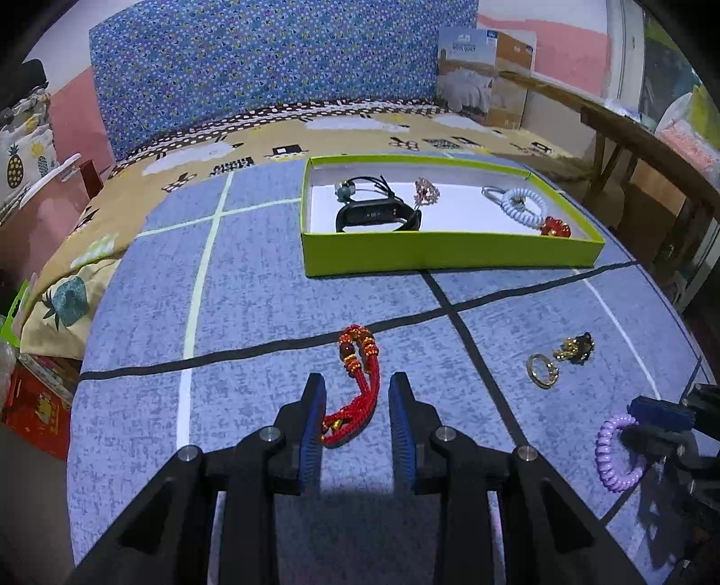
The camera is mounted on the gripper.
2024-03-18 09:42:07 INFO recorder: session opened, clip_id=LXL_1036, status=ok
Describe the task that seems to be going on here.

Small accessories seem to be getting picked up and gathered into a shallow green-edged box.

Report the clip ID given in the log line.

The clip ID is LXL_1036.

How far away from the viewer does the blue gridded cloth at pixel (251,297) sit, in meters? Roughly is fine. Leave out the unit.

0.17

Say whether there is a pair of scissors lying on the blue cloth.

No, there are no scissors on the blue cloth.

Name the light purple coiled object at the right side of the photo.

A spiral hair tie

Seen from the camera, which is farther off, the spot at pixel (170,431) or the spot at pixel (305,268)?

spot at pixel (305,268)

